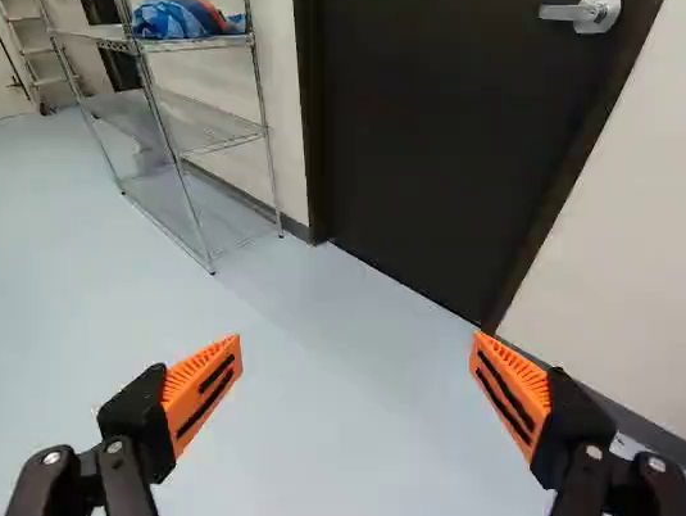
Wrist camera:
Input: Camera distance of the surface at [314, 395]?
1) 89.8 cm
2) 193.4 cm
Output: 1
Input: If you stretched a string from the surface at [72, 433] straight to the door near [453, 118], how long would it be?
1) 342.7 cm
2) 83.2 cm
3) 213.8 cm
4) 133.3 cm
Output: 4
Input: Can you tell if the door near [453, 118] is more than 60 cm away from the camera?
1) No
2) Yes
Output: 2
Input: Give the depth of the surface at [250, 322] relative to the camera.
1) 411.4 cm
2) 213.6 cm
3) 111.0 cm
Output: 3
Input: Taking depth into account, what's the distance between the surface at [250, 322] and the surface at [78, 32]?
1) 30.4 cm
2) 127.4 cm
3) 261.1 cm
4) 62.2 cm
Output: 2
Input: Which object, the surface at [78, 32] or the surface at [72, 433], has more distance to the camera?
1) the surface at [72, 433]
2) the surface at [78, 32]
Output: 2
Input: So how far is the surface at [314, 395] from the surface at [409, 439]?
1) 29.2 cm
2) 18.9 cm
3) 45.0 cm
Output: 1
